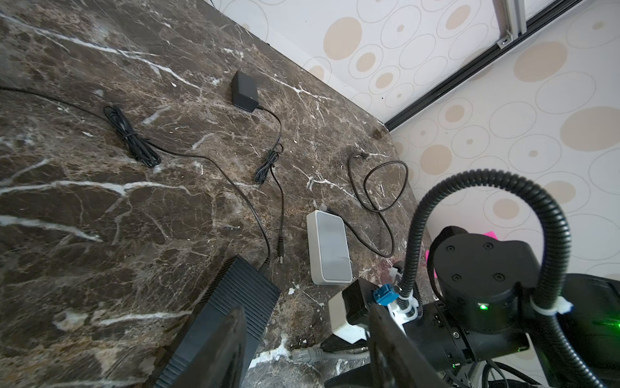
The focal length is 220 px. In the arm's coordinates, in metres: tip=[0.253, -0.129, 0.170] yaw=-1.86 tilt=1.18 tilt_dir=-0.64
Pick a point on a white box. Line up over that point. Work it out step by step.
White box: pixel (330, 248)
Spot straight below the gripper: (197, 334)
Error right in the picture ≈ 0.169 m
Error up in the picture ≈ 0.111 m
Picture right, in the arm's axes = (cos(yaw), sin(yaw)) = (cos(-1.86), sin(-1.86)) = (-0.285, -0.958)
Picture up, in the arm's axes = (-sin(yaw), cos(yaw)) = (0.958, -0.285)
Move = error right · picture right + error up · picture up = 0.169 · (-0.285, -0.958) + 0.111 · (0.958, -0.285) = (0.058, -0.194) m
New position = tip + move = (0.253, -0.129) + (0.058, -0.194) = (0.311, -0.323) m
Length of the move = √(0.058² + (-0.194)²) = 0.202 m
Lined up already (within 0.02 m)? 0.202 ≥ 0.02, so no
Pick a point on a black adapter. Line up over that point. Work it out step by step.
Black adapter: pixel (244, 92)
Spot straight below the gripper: (197, 334)
Error right in the picture ≈ -0.012 m (measured in the arm's xy plane; from this camera angle, the point appears right of the landing spot)
Error up in the picture ≈ 0.300 m
Picture right, in the arm's axes = (cos(yaw), sin(yaw)) = (cos(-1.86), sin(-1.86)) = (-0.285, -0.958)
Picture up, in the arm's axes = (-sin(yaw), cos(yaw)) = (0.958, -0.285)
Move = error right · picture right + error up · picture up = -0.012 · (-0.285, -0.958) + 0.300 · (0.958, -0.285) = (0.291, -0.074) m
New position = tip + move = (0.253, -0.129) + (0.291, -0.074) = (0.544, -0.203) m
Length of the move = √(0.291² + (-0.074)²) = 0.300 m
Lined up already (within 0.02 m)? 0.300 ≥ 0.02, so no
